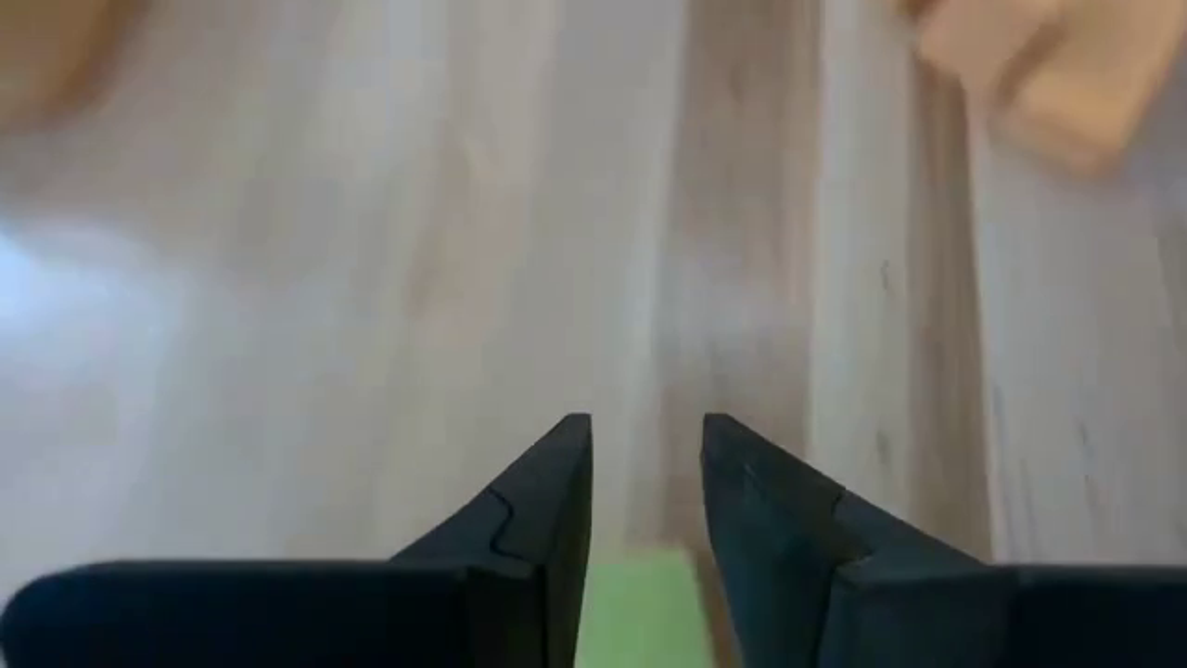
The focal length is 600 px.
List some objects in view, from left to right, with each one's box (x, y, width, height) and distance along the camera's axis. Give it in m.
1. green block: [577, 551, 135, 117]; 0.140 m
2. light wooden block: [916, 0, 154, 100]; 0.168 m
3. light wooden block: [998, 0, 189, 174]; 0.158 m

